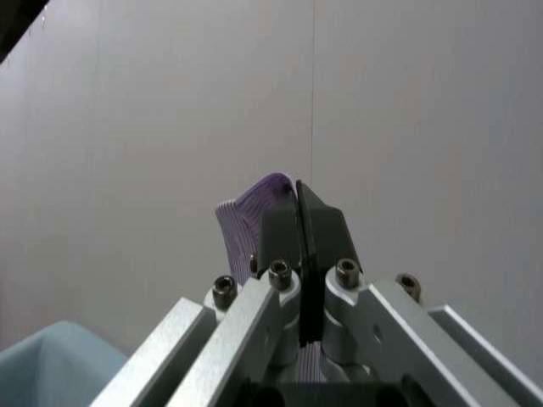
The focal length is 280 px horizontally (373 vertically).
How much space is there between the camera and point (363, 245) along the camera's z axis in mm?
527
